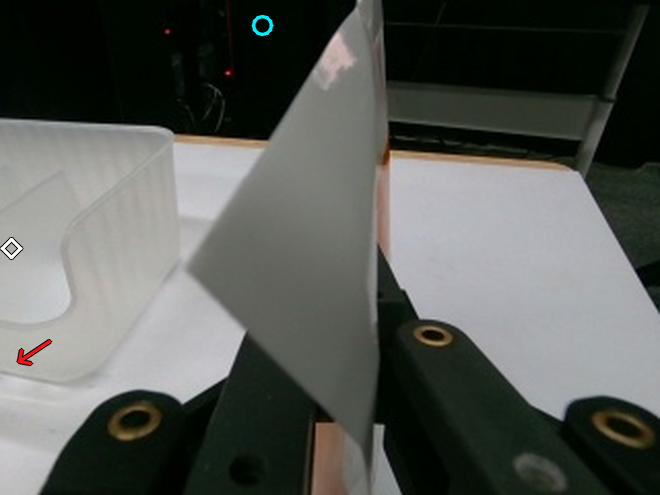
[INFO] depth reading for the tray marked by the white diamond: 26.0 centimetres
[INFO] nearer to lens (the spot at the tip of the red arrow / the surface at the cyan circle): The spot at the tip of the red arrow
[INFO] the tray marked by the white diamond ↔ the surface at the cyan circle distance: 170.0 centimetres
